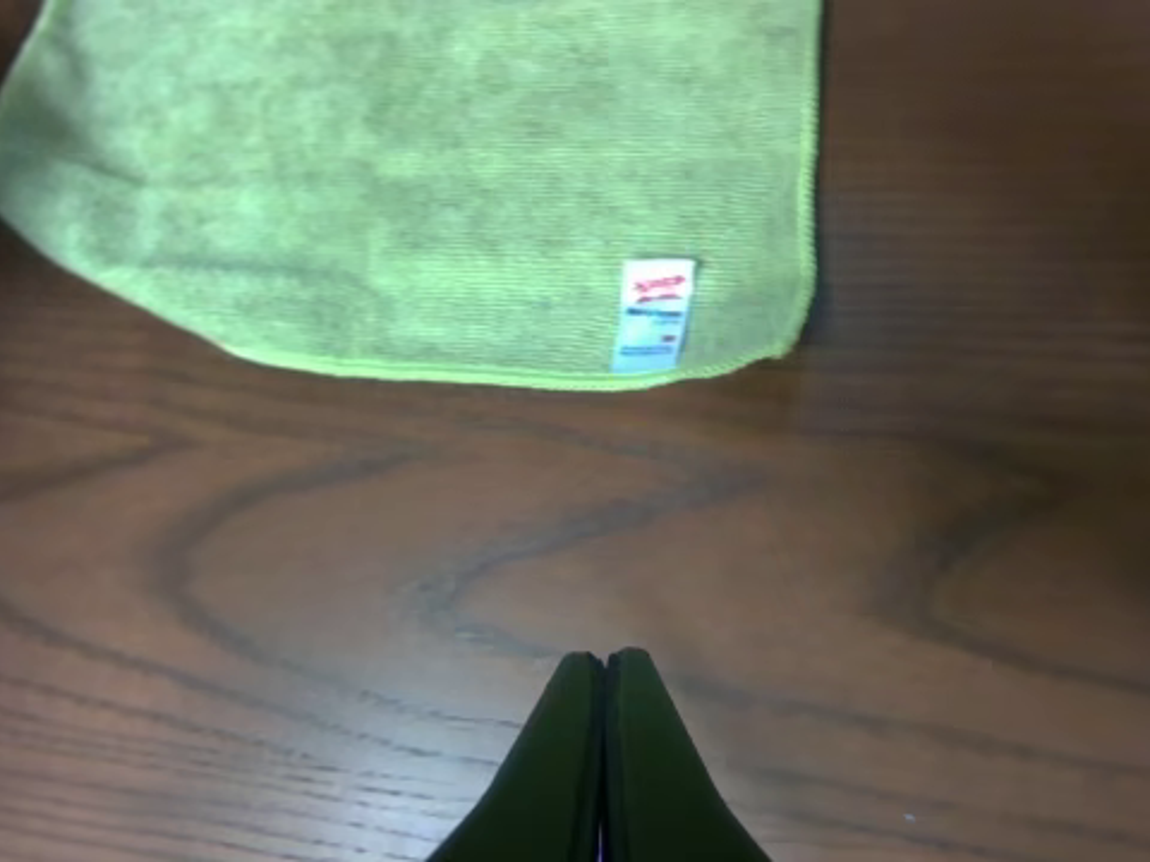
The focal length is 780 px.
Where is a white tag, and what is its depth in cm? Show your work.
Position in the image: (660, 278)
Endpoints: (621, 312), (685, 320)
Apparent size = sqrt((685 - 621)^2 + (320 - 312)^2) = 64 px
Real size ≈ 2.0 cm
Distance = focal length * real size / apparent size = 780 * 2.0 / 64 = 24.4 cm
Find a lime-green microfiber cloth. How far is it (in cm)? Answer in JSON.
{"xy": [408, 190], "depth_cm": 26.4}
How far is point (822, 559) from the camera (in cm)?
22.2
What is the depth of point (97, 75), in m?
0.300
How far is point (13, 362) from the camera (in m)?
0.286
